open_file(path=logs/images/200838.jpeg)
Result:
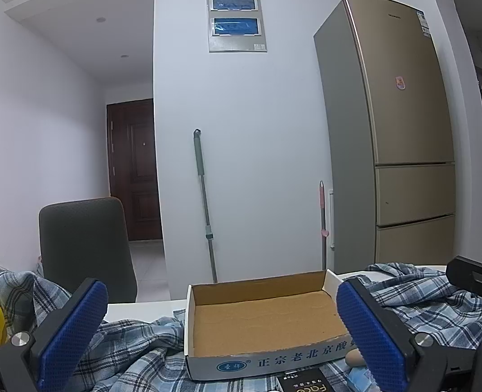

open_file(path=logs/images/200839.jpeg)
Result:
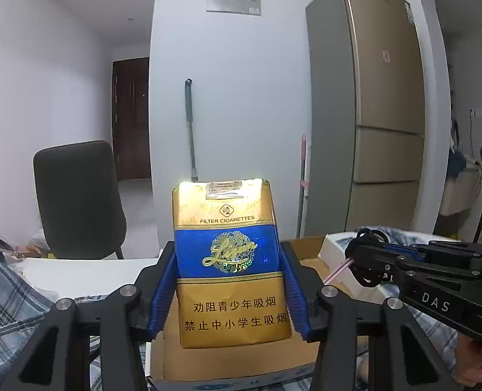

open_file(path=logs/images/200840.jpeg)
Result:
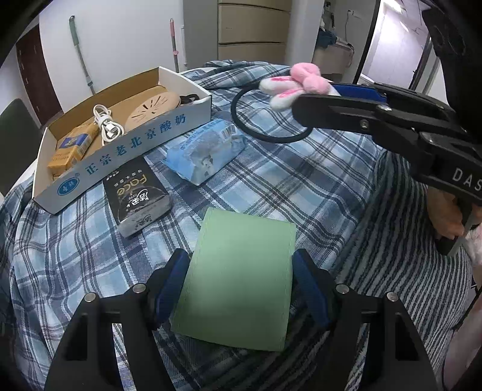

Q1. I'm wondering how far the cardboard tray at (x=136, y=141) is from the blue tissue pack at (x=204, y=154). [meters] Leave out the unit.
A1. 0.09

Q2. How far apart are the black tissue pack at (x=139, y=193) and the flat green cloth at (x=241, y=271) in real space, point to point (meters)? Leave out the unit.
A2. 0.10

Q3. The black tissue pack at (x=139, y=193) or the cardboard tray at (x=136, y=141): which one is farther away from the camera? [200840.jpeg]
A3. cardboard tray

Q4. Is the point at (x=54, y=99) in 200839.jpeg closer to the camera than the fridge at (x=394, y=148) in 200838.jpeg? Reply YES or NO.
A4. NO

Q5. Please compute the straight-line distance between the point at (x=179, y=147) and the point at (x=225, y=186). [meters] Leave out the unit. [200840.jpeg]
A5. 0.05

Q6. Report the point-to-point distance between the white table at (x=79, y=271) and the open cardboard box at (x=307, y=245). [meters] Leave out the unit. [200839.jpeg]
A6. 0.36

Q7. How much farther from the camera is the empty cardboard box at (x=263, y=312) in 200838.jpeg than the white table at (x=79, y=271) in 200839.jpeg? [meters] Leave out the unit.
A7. 0.12

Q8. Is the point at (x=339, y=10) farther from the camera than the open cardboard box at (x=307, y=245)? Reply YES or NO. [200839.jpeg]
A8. YES

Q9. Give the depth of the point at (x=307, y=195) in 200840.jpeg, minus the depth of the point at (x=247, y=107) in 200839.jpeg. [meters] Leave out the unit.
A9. -1.07

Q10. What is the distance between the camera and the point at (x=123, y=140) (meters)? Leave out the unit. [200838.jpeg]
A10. 3.82

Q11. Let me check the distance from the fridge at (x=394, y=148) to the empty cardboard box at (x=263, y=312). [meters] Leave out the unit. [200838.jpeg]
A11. 0.94

